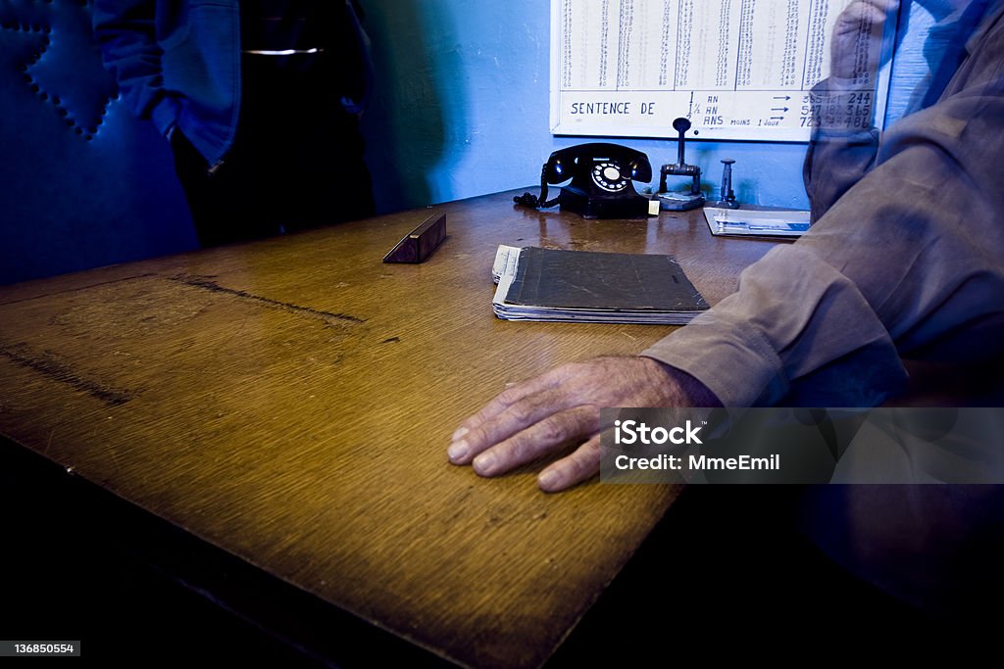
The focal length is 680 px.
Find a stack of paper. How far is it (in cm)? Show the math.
Position in the image: (592, 288)
Opposite edges: (494, 276), (703, 298)
Span in pixels = √((703 - 494)² + (298 - 276)²) = 210 px
Real span ≈ 26.1 cm
Distance from the camera = focal length · real span / span in pixels = 680 · 26.1 / 210 = 84.5 cm
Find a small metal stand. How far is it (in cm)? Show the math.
Position in the image: (679, 171)
Opposite edges: (678, 211), (681, 118)
Span in pixels = √((681 - 678)² + (211 - 118)²) = 93 px
Real span ≈ 19.0 cm
Distance from the camera = focal length · real span / span in pixels = 680 · 19.0 / 93 = 138.9 cm
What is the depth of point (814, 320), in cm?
59.6
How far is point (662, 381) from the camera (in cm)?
59.5
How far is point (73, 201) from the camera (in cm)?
142.6
